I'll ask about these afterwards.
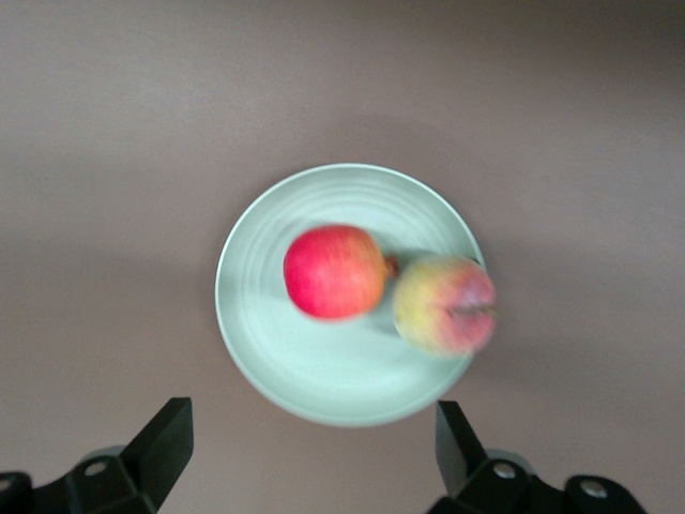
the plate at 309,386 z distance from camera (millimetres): 378
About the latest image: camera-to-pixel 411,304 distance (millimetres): 305
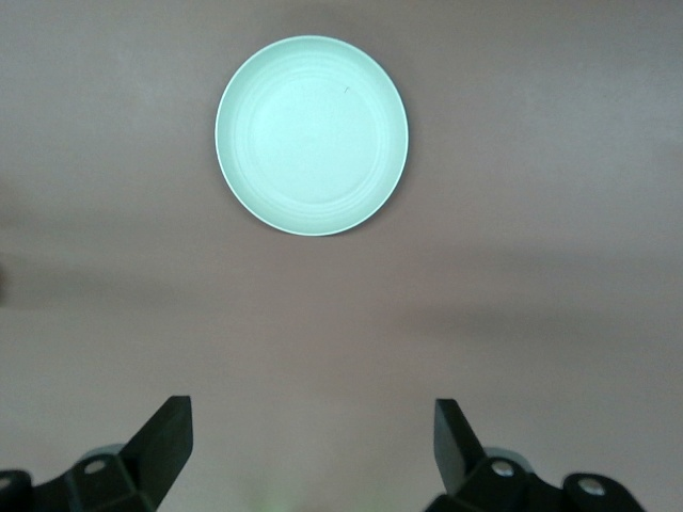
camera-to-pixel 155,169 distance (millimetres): 520
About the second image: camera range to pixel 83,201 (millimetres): 533
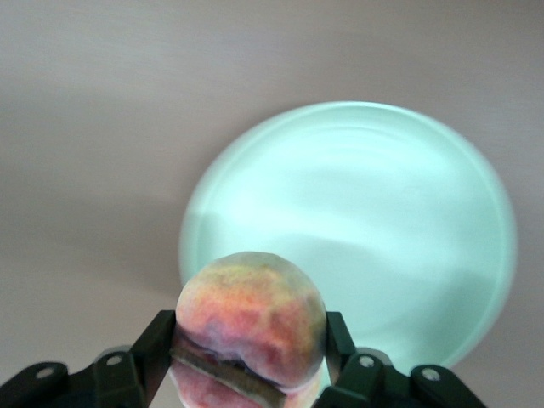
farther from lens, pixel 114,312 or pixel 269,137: pixel 114,312
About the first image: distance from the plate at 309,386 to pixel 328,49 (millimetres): 288
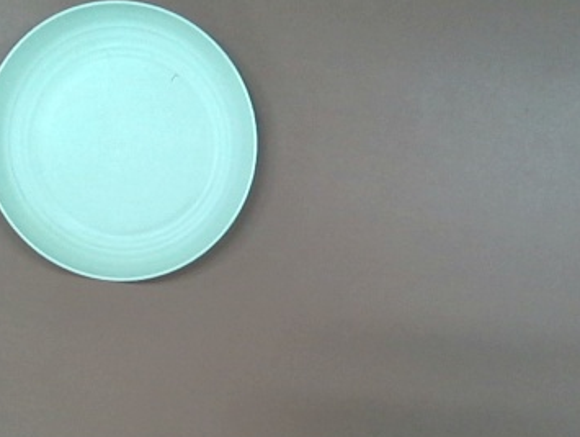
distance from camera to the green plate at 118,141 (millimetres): 534
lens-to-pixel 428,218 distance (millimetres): 581
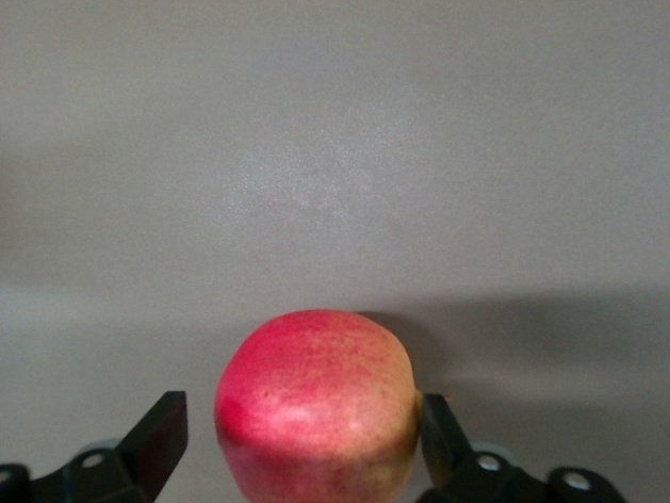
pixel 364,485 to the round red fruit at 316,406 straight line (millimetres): 29
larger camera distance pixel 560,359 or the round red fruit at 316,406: pixel 560,359
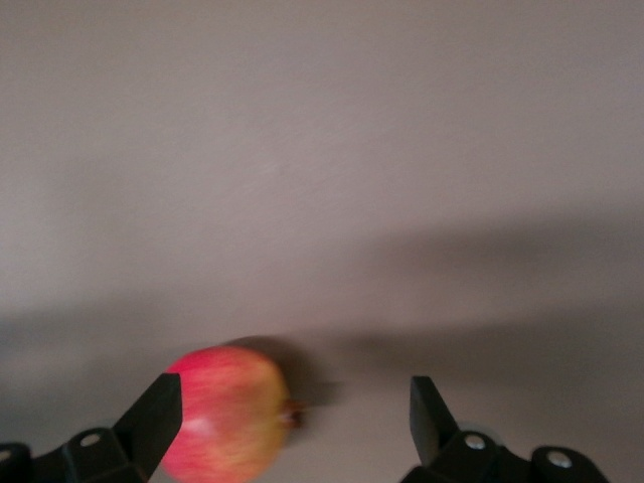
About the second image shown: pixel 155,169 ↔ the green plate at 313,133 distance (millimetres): 206
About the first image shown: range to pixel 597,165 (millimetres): 338
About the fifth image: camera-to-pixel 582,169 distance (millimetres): 178
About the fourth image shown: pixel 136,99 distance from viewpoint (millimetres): 534
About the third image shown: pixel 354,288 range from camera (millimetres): 261
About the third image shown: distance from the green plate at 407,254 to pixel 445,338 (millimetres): 74
